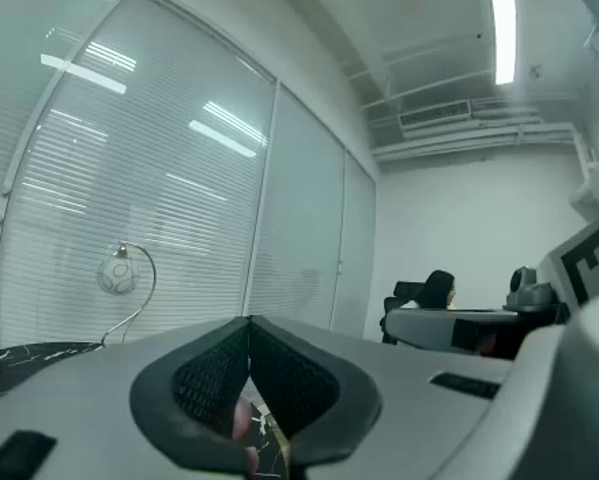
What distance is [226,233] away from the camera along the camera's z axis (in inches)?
37.99

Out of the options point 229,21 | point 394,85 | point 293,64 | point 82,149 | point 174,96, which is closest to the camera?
point 82,149

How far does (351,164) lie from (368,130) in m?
0.939

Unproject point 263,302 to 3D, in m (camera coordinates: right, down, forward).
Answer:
(-0.198, 0.360, 1.162)

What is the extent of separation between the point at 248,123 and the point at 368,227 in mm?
1869

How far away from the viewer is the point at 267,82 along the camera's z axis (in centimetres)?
114.2

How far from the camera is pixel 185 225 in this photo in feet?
2.605

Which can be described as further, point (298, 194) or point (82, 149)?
point (298, 194)

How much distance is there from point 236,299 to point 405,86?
3.119m

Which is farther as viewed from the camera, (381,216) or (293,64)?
(381,216)

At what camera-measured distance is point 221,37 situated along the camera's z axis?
2.706ft

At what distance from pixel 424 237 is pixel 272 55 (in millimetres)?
2511

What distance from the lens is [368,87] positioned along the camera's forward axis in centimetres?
229.7

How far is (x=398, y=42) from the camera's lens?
169.5 centimetres

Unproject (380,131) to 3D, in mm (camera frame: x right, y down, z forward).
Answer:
(1245, -1531, 2761)

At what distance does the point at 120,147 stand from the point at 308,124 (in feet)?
4.407

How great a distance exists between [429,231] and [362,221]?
91.5 centimetres

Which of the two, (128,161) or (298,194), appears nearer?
(128,161)

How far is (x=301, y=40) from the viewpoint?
56.94 inches

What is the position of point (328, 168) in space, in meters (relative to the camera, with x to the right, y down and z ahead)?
(0.266, -0.607, 1.721)

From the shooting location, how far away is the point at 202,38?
73.3 cm

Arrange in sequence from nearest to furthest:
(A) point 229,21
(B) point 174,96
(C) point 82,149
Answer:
1. (C) point 82,149
2. (B) point 174,96
3. (A) point 229,21

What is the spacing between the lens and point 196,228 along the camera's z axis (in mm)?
836
